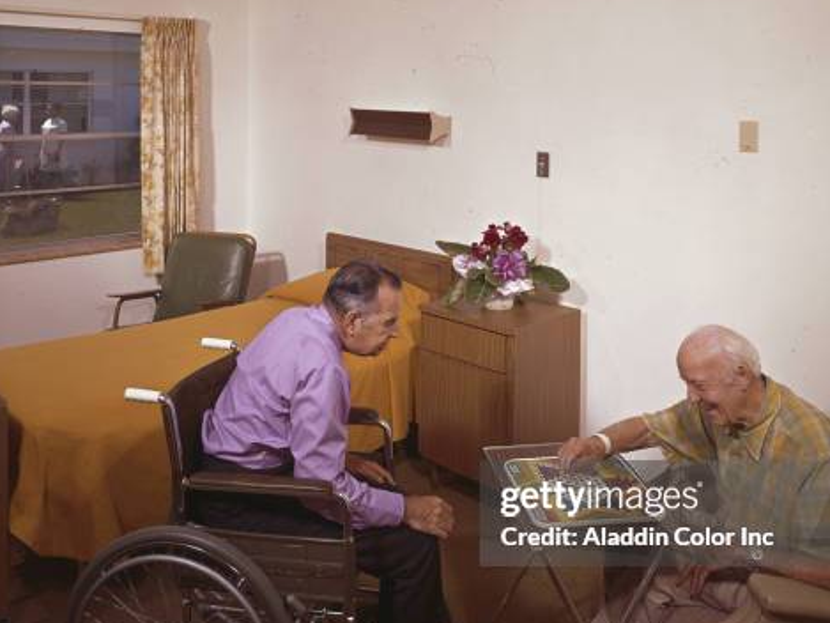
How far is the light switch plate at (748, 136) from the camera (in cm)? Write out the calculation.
Edge pixels: (748, 119), (748, 153)
Physical size ≈ 11.5 cm
Size in the image = 153 − 119 = 34 px
Focal length ≈ 1000 px
Depth = focal length × physical size ÷ size in the image = 1000 × 11.5 ÷ 34 = 338.2 cm
